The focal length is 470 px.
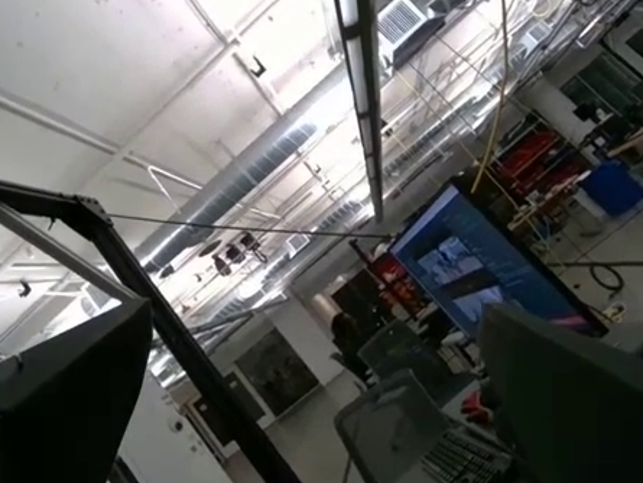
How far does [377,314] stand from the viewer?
192.57 inches

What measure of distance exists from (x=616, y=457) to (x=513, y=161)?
18.562ft

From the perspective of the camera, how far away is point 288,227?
214.45 inches

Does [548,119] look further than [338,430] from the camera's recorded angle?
Yes

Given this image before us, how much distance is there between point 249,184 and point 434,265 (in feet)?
8.72

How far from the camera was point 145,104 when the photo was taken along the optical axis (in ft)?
9.76

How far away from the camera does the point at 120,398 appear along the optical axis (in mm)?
86

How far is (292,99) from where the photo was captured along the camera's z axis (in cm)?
424.6

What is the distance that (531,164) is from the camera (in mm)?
5227

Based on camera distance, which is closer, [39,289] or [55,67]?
[55,67]

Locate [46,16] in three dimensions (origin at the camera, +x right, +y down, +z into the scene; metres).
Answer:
(-1.252, -1.027, 2.019)

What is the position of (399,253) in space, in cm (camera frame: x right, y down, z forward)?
(25.1, 4.0, 158.1)

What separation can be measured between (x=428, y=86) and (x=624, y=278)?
2609 mm

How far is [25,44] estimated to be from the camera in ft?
6.70

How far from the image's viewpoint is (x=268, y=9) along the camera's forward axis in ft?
9.82

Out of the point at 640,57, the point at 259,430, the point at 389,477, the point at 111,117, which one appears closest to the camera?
the point at 259,430

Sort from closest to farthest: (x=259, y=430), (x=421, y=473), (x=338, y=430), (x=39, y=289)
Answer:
(x=259, y=430), (x=421, y=473), (x=338, y=430), (x=39, y=289)

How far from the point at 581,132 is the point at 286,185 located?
10.217 feet

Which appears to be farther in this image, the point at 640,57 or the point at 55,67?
the point at 640,57

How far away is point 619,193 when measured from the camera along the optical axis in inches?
207.98

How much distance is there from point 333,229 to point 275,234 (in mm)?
663

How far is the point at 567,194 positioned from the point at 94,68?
483.5 centimetres

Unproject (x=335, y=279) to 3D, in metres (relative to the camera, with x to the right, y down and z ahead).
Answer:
(0.144, 0.416, 5.177)
